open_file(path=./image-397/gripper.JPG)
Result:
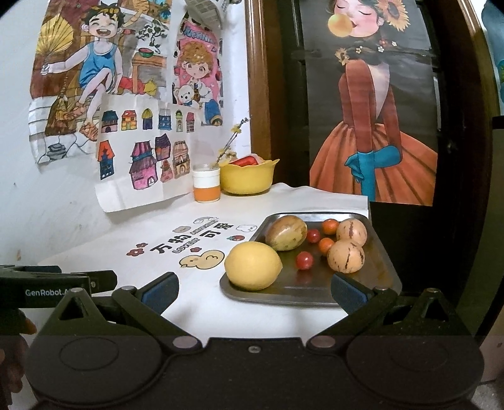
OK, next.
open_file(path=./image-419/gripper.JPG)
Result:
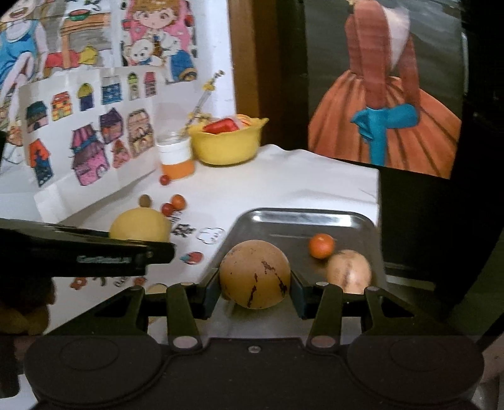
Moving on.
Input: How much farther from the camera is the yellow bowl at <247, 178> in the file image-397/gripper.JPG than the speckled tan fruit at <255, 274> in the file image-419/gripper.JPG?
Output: 57.5 centimetres.
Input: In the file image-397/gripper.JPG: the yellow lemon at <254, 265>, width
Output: 6.0 centimetres.
